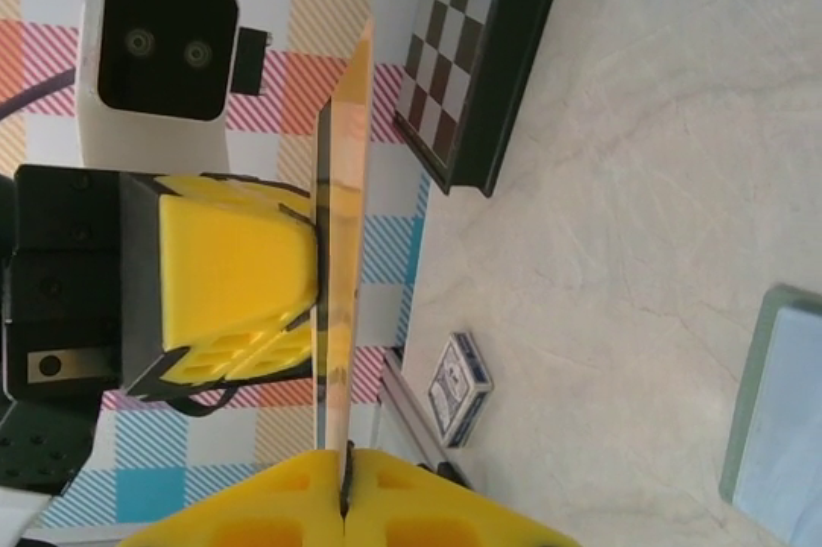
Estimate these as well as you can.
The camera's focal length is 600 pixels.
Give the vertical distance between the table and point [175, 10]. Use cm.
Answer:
Around 26.1 cm.
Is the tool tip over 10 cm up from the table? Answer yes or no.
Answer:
Yes.
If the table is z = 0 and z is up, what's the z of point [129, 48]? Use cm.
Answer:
Around 27.4 cm.
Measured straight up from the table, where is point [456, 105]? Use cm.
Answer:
Around 4.1 cm.
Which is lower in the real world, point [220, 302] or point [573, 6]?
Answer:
Point [573, 6].
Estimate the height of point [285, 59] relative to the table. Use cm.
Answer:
Around 16.0 cm.
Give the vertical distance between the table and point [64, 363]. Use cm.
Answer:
Around 28.9 cm.
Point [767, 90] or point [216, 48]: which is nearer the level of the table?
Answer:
Point [767, 90].
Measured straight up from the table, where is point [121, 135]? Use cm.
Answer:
Around 27.6 cm.
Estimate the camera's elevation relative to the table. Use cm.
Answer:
Around 25.5 cm.
